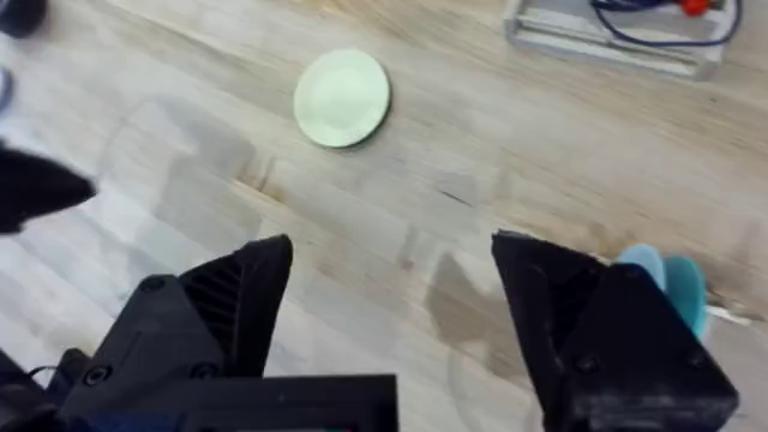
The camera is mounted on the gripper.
Input: Can I get the width of the cream-yellow plate?
A. 114 mm
B. 59 mm
Output: A
